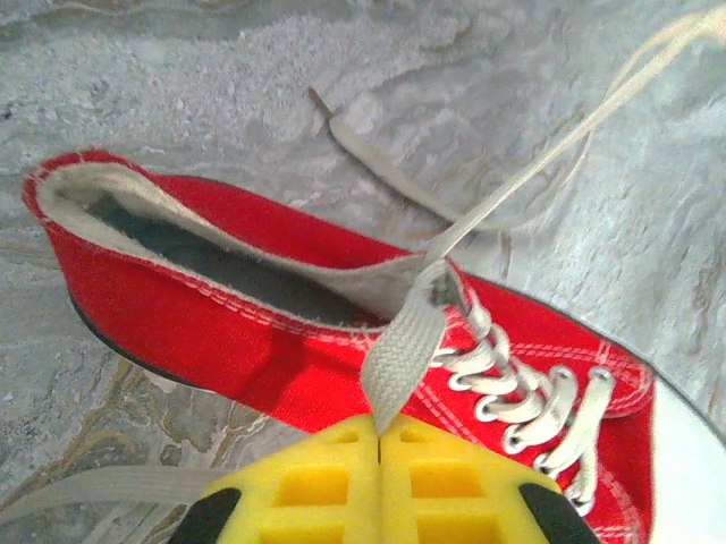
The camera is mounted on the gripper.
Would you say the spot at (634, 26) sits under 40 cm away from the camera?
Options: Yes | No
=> Yes
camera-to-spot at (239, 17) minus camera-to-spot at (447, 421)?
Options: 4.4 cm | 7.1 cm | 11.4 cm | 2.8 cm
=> 7.1 cm
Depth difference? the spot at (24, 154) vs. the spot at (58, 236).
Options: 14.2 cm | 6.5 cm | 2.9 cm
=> 6.5 cm
